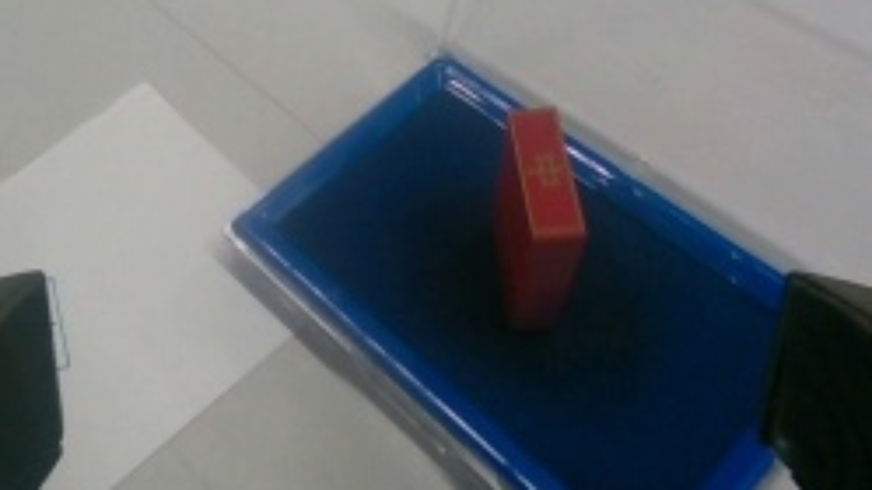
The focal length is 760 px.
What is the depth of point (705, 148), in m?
0.220
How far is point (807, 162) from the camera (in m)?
0.214
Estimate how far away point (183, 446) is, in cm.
19.2
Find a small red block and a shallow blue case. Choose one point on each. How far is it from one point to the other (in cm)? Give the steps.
Small red block: at (541, 215), depth ≈ 14.6 cm
Shallow blue case: at (649, 432), depth ≈ 16.6 cm
Difference in the image plane ≈ 5.5 cm
Depth difference = 16.6 - 14.6 = 2.0 cm
Straight-line distance = √(difference in the image plane² + depth difference²) = √(5.5² + 2.0²) = 5.9 cm
